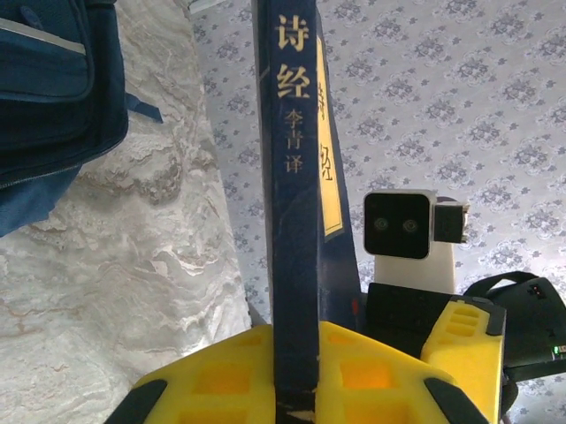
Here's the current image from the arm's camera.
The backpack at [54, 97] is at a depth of 27 cm.
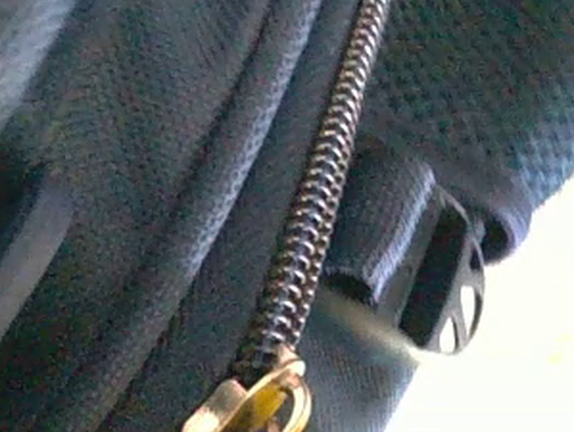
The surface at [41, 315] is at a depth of 8 cm.
